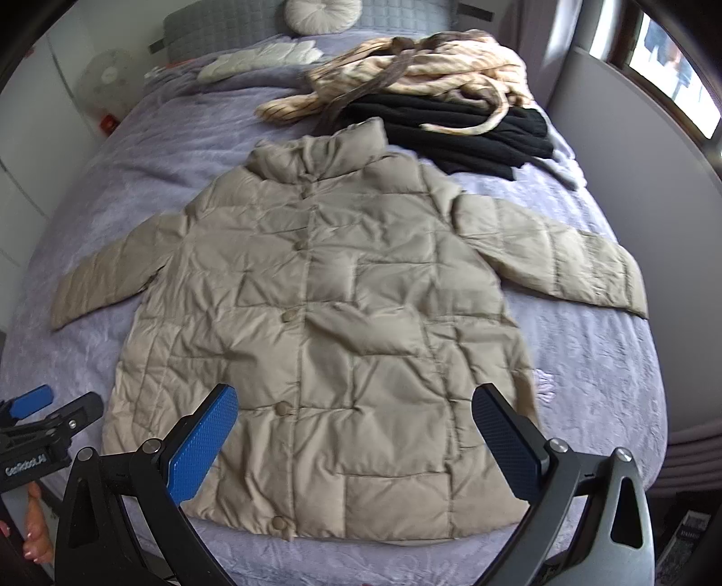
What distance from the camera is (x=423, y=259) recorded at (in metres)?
0.352

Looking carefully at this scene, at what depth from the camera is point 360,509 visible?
0.718ft

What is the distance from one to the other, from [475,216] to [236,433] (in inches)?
16.93

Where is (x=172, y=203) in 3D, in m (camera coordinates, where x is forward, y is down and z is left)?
(0.504, -0.245, 0.420)

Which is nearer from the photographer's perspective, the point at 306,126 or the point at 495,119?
the point at 495,119

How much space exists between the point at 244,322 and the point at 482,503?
340mm

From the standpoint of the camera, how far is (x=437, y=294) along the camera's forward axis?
1.076ft

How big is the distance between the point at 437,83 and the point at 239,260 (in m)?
0.517

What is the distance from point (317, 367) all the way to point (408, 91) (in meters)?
0.542

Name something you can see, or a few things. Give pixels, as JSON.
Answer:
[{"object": "striped robe", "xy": [419, 67]}]

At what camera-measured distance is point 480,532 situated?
19.6 centimetres

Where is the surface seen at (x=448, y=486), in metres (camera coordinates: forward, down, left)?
(0.224, 0.175, -0.093)

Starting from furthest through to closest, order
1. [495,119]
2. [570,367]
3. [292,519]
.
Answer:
1. [495,119]
2. [570,367]
3. [292,519]

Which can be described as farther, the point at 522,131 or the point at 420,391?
the point at 522,131

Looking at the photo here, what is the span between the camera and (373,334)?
30.5 cm

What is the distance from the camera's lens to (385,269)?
347 mm

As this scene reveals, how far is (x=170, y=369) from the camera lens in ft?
1.015

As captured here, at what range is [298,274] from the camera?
349mm
